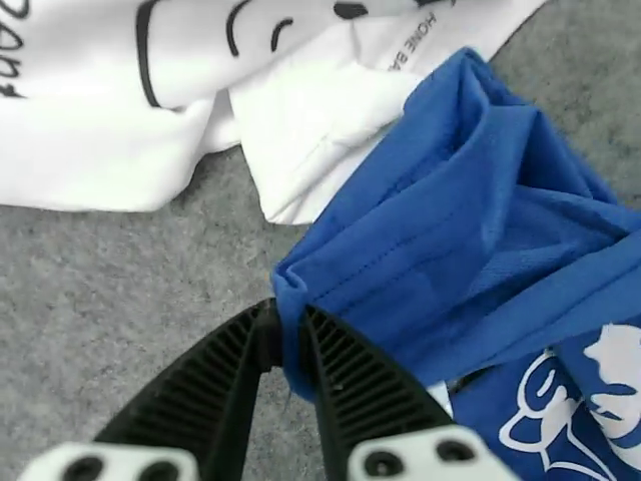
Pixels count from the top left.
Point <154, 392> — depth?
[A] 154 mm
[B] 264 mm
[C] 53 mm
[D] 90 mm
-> [D] 90 mm
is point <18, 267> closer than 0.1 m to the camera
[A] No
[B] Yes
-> [A] No
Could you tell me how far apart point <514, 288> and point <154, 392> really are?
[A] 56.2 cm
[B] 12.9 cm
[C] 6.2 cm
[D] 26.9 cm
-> [B] 12.9 cm
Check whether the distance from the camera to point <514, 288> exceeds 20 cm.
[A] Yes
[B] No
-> [B] No
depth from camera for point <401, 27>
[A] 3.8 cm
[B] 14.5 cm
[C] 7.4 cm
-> [B] 14.5 cm
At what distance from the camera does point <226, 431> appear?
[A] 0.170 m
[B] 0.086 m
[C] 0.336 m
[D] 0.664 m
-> [B] 0.086 m
